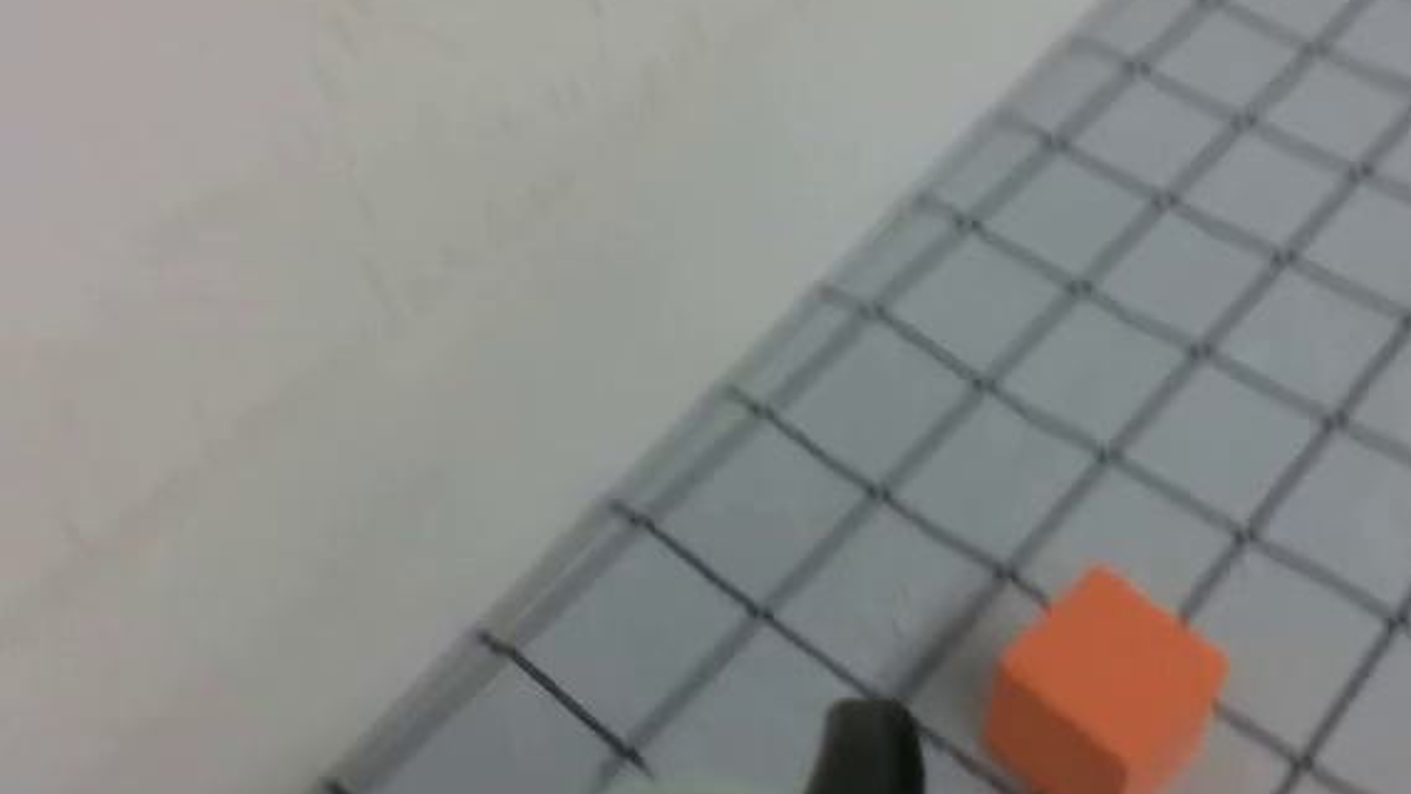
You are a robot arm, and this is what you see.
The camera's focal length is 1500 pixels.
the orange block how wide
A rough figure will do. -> Width-wise, the orange block comes in at 5 cm.
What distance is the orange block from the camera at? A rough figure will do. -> Looking through the camera, the orange block is about 39 cm away.
